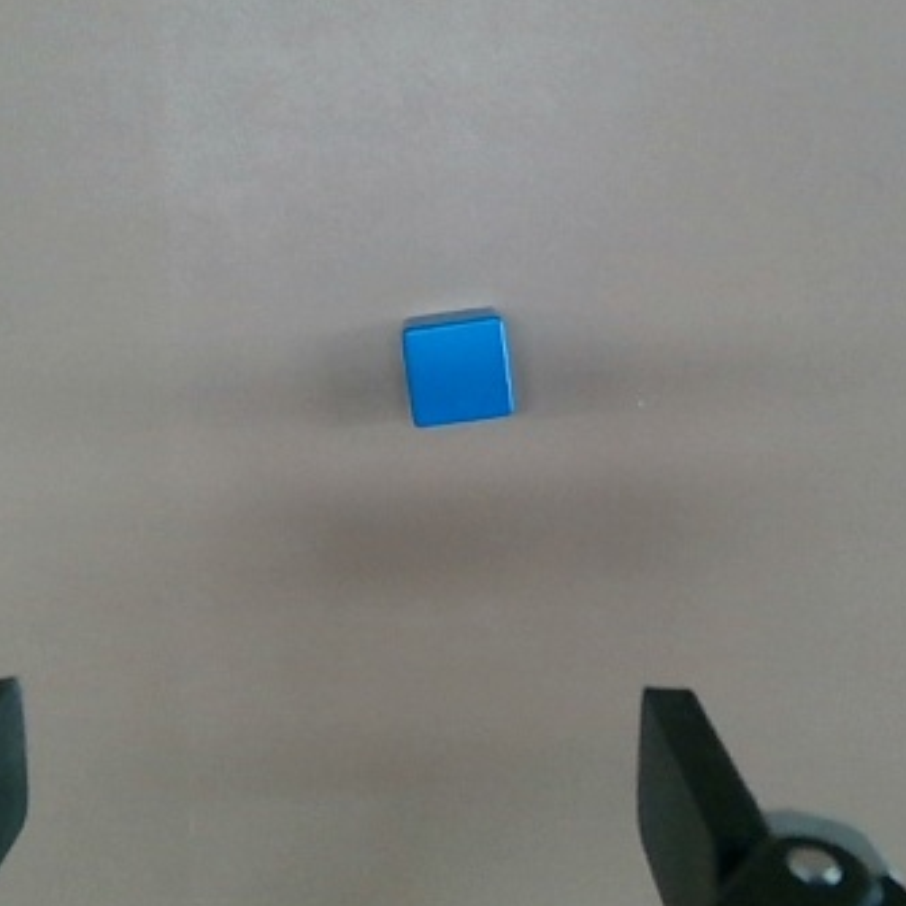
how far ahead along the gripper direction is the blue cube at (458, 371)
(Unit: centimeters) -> ~35 centimeters.
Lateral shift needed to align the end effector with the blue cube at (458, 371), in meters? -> 0.04 meters right.
